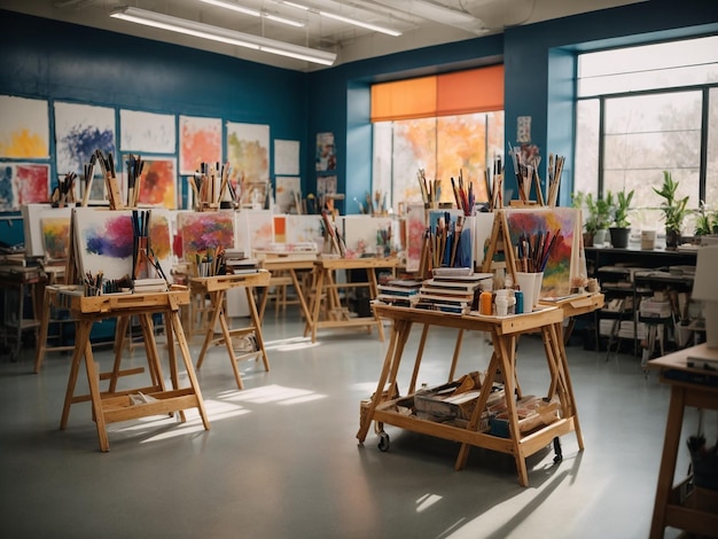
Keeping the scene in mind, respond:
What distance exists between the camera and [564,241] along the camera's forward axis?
493 centimetres

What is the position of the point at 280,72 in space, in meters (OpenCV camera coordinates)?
(-1.20, -3.01, 11.61)

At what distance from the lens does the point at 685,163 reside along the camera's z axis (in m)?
8.13

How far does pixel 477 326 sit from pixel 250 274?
271cm

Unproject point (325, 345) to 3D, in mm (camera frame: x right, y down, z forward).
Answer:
(-359, 810, 8055)

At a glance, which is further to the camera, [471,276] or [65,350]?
[65,350]

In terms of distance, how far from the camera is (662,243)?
8148 mm

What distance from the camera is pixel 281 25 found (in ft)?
35.4

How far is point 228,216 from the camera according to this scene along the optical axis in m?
6.80

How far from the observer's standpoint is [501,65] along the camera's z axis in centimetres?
980

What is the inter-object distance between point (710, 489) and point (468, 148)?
301 inches

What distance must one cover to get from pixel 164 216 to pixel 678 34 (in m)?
5.70

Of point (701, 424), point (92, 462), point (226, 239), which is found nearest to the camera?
point (701, 424)

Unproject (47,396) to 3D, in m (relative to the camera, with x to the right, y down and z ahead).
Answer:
(-2.42, 0.99, 5.91)

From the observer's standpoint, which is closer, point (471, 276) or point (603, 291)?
point (471, 276)

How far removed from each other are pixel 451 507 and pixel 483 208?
2.76 meters

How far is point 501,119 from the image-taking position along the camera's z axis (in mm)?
9984

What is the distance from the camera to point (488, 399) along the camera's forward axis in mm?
4484

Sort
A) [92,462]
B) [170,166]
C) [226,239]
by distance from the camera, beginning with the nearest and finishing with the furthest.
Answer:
[92,462] → [226,239] → [170,166]

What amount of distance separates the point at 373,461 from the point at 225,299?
420 cm

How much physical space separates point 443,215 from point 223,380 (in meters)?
2.67

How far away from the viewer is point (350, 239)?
29.1 feet
